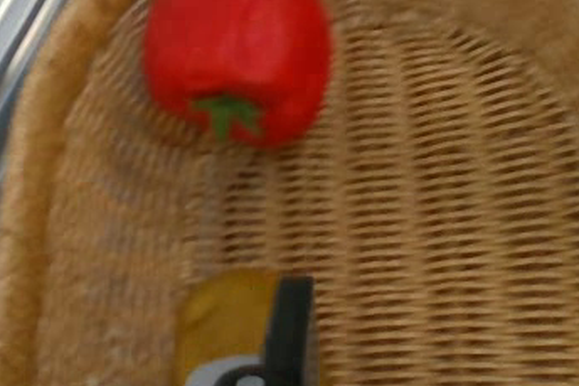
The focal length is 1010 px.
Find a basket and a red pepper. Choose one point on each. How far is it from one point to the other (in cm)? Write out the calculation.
Basket: pixel (524, 196), depth: about 39.9 cm
Red pepper: pixel (236, 34), depth: about 38.1 cm
Difference across the image: about 12.7 cm
Depth difference = 39.9 - 38.1 = 1.8 cm
Straight-line distance = sqrt(difference across the image^2 + depth difference^2) = sqrt(12.7^2 + 1.8^2) = 12.8 cm
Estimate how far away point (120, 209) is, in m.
0.41
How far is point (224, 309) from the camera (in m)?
0.34
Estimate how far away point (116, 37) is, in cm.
41.5
